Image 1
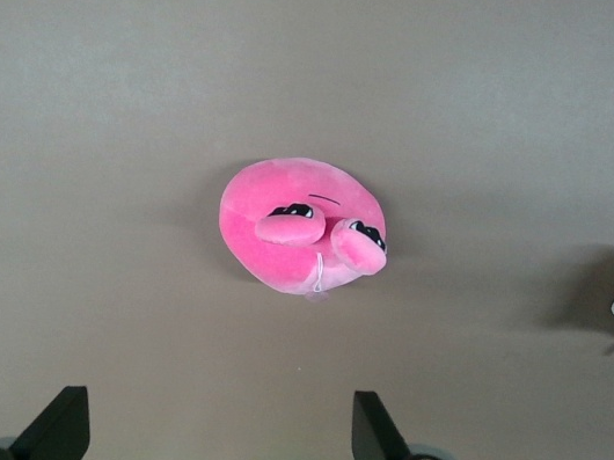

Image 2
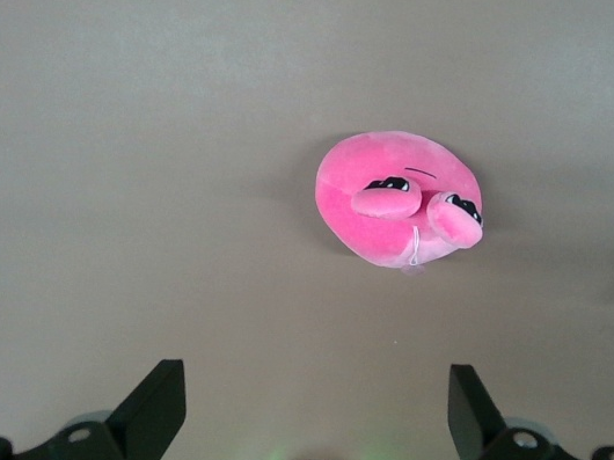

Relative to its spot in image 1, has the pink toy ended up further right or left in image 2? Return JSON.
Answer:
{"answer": "right"}
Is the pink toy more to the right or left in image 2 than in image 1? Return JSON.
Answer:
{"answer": "right"}
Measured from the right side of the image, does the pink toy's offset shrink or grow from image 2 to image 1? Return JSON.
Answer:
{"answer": "grow"}
